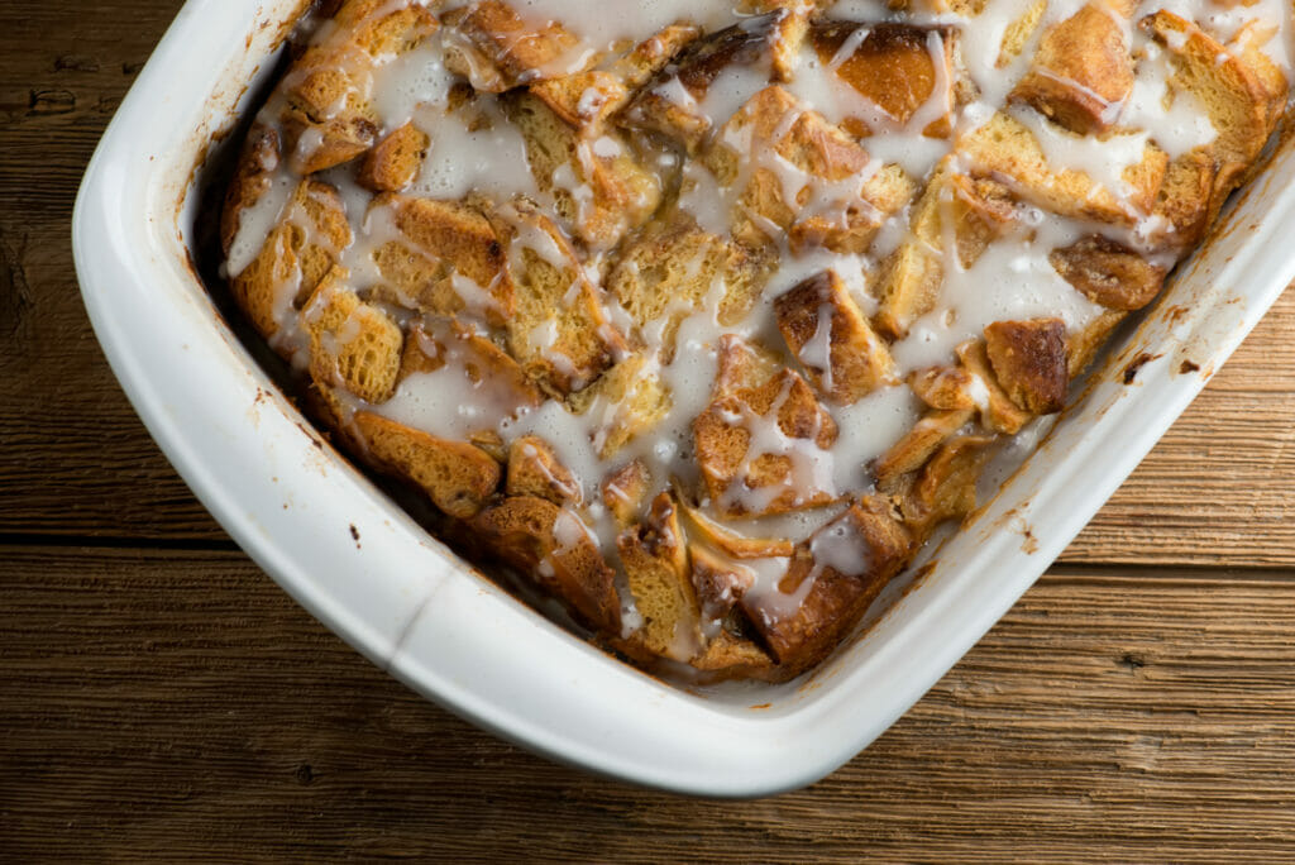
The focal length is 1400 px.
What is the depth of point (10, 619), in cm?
38.6
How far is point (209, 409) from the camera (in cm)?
29.7
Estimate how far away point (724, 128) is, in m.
0.327
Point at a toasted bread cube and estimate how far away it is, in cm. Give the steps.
Position in the image: (1059, 181)
Edge pixels: (957, 143), (1153, 202)
Size in the image = √((1153 - 957)² + (202 - 143)²) = 205 px
Actual size ≈ 4.8 cm
Depth = focal length × actual size / size in the image = 1400 × 4.8 / 205 = 32.8 cm
